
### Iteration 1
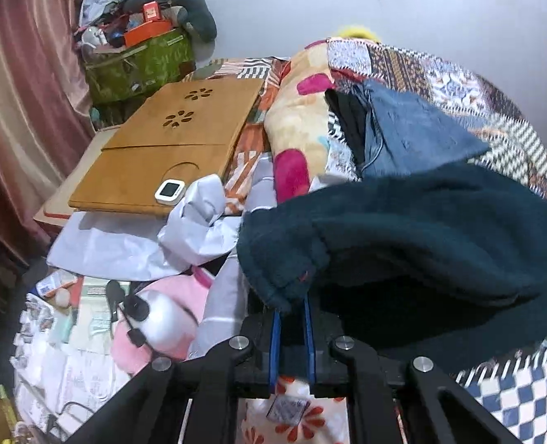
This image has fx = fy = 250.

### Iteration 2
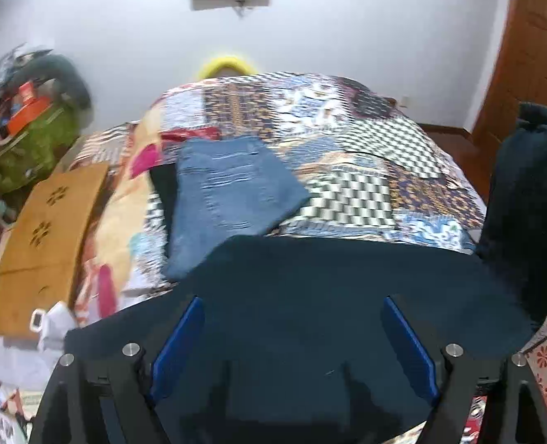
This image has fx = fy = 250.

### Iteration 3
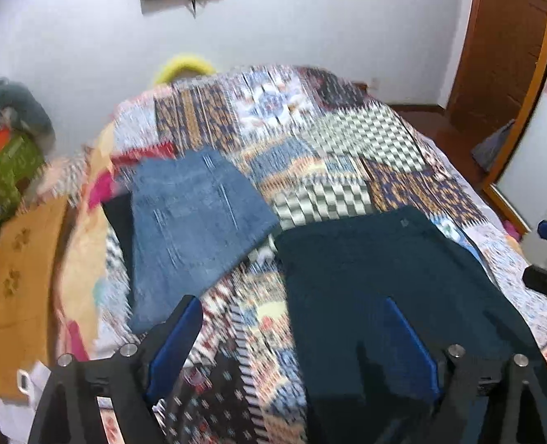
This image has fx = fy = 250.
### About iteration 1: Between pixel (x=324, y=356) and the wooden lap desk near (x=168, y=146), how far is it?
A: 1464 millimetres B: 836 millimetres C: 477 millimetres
C

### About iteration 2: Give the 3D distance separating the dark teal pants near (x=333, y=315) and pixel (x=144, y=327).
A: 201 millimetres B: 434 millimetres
A

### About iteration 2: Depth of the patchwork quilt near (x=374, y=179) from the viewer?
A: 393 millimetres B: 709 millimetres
A

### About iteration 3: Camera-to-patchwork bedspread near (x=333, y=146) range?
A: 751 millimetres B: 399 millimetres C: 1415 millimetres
B

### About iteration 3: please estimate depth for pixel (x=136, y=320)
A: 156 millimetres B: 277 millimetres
B

